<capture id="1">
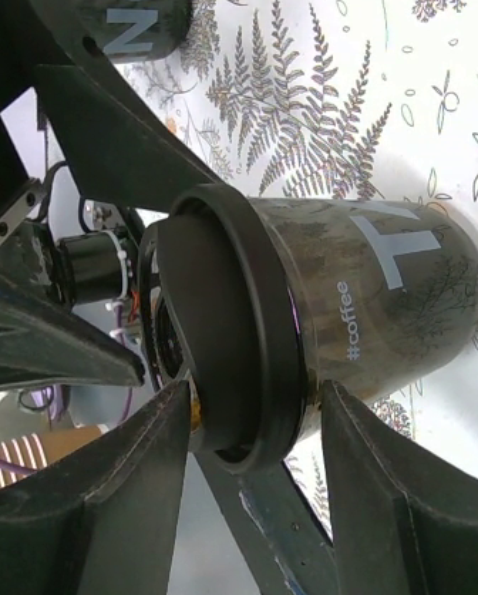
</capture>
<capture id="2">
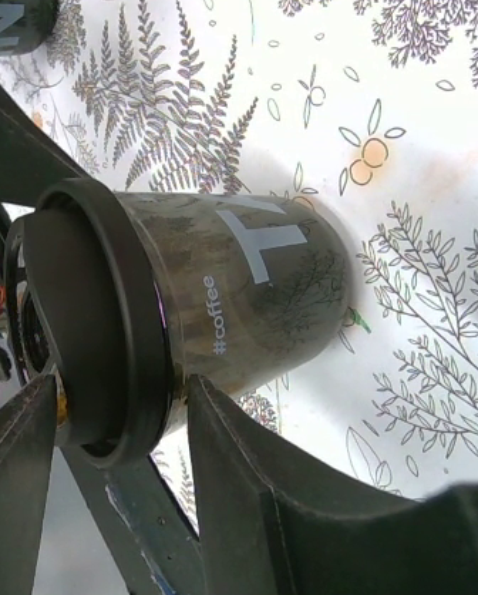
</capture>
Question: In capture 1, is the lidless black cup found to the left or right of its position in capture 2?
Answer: right

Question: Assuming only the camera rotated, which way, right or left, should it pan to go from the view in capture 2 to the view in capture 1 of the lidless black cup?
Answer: left

